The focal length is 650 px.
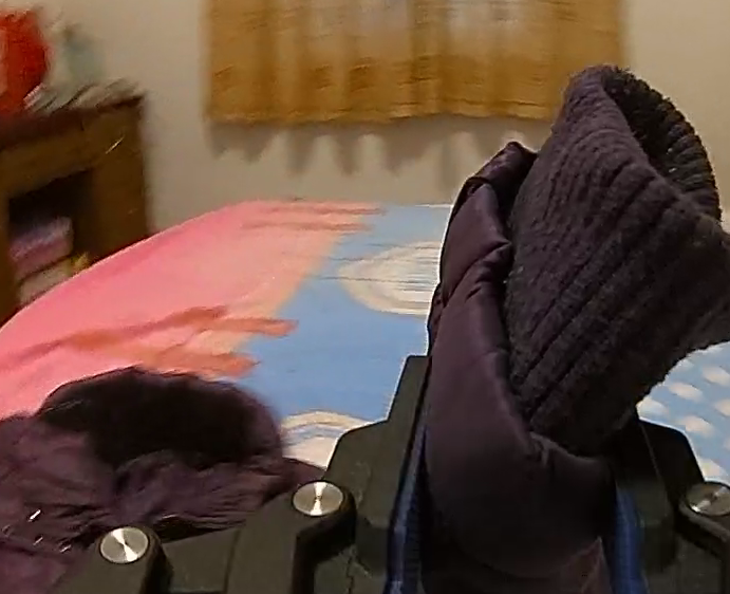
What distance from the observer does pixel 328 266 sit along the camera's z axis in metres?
1.07

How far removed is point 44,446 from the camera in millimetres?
526

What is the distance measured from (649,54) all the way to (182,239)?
4.807 ft

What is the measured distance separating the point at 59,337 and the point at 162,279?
0.24 m

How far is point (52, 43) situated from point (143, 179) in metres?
0.65

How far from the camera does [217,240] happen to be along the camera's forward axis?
1223 millimetres

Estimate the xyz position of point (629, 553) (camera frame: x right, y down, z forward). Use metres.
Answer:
(0.030, 0.033, 0.071)

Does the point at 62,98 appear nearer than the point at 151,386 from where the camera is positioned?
No

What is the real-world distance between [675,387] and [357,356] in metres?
0.37

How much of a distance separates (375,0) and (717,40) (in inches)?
43.32

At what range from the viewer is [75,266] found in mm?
2177

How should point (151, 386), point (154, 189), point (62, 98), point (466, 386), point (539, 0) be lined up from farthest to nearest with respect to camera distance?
point (154, 189) → point (62, 98) → point (539, 0) → point (151, 386) → point (466, 386)

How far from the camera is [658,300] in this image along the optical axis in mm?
74

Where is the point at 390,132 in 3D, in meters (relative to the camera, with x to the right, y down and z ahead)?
(0.078, -0.545, 2.128)

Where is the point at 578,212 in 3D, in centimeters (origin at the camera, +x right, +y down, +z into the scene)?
(2.8, -1.1, 8.3)

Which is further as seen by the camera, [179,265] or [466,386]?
[179,265]

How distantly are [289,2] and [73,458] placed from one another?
1864mm

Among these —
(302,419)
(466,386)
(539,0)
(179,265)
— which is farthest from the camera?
(539,0)

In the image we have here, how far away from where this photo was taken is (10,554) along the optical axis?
1.476ft

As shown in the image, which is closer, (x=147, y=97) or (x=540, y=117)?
(x=540, y=117)

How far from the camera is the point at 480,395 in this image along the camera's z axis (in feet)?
0.28

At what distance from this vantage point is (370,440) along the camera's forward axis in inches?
3.78

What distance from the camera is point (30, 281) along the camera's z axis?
1967mm
